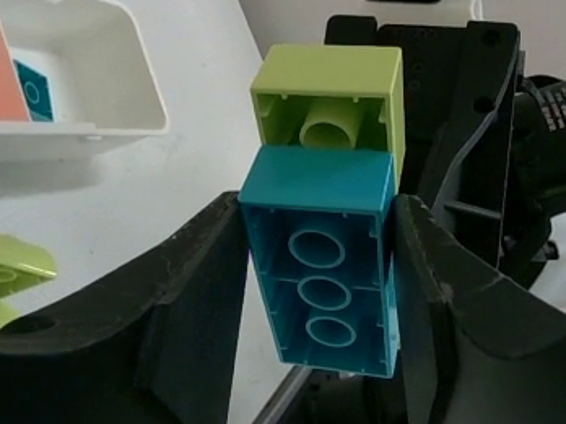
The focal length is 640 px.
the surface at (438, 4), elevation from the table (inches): 10
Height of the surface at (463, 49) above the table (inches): 10
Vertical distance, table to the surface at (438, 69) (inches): 10
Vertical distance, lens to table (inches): 11
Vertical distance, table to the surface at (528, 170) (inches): 11
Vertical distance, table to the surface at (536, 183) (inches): 11
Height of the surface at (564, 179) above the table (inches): 11
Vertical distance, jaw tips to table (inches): 9
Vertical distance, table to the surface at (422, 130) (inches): 9
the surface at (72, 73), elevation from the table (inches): 0
